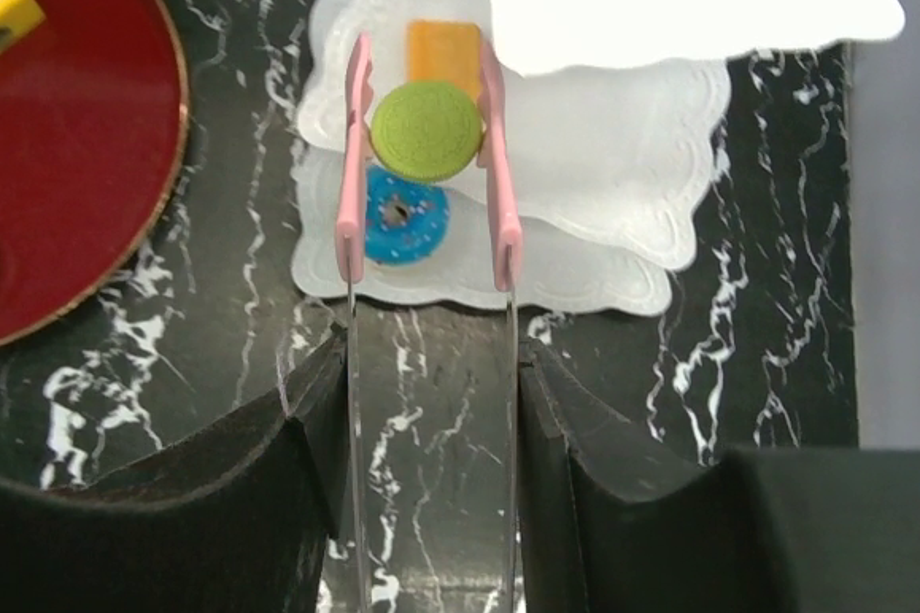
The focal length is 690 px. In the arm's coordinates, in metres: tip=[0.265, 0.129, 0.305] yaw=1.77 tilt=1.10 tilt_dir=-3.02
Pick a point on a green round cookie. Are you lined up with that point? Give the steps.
Green round cookie: at (426, 116)
Spot straight below the gripper: (373, 404)
Error right in the picture ≈ -0.003 m
Error up in the picture ≈ 0.052 m
Picture right, in the arm's axes = (cos(yaw), sin(yaw)) = (cos(1.77), sin(1.77)) = (-0.198, 0.980)
Picture up, in the arm's axes = (-sin(yaw), cos(yaw)) = (-0.980, -0.198)
Move = error right · picture right + error up · picture up = -0.003 · (-0.198, 0.980) + 0.052 · (-0.980, -0.198) = (-0.050, -0.013) m
Target = tip + move = (0.265, 0.129) + (-0.050, -0.013) = (0.215, 0.116) m
Distance to move = √((-0.050)² + (-0.013)²) = 0.052 m
Lined up (within 0.02 m)? 0.052 ≥ 0.02, so no
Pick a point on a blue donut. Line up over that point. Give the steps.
Blue donut: at (404, 207)
Spot straight below the gripper: (373, 404)
Error right in the picture ≈ 0.016 m
Error up in the picture ≈ 0.122 m
Picture right, in the arm's axes = (cos(yaw), sin(yaw)) = (cos(1.77), sin(1.77)) = (-0.198, 0.980)
Picture up, in the arm's axes = (-sin(yaw), cos(yaw)) = (-0.980, -0.198)
Move = error right · picture right + error up · picture up = 0.016 · (-0.198, 0.980) + 0.122 · (-0.980, -0.198) = (-0.123, -0.008) m
Target = tip + move = (0.265, 0.129) + (-0.123, -0.008) = (0.142, 0.121) m
Distance to move = √((-0.123)² + (-0.008)²) = 0.123 m
Lined up to begin with (within 0.02 m)? 0.123 ≥ 0.02, so no
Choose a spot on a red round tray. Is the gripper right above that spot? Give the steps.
Red round tray: at (67, 175)
Spot straight below the gripper: (373, 404)
Error right in the picture ≈ -0.188 m
Error up in the picture ≈ 0.135 m
Picture right, in the arm's axes = (cos(yaw), sin(yaw)) = (cos(1.77), sin(1.77)) = (-0.198, 0.980)
Picture up, in the arm's axes = (-sin(yaw), cos(yaw)) = (-0.980, -0.198)
Move = error right · picture right + error up · picture up = -0.188 · (-0.198, 0.980) + 0.135 · (-0.980, -0.198) = (-0.095, -0.211) m
Target = tip + move = (0.265, 0.129) + (-0.095, -0.211) = (0.170, -0.082) m
Distance to move = √((-0.095)² + (-0.211)²) = 0.231 m
Lined up (within 0.02 m)? 0.231 ≥ 0.02, so no
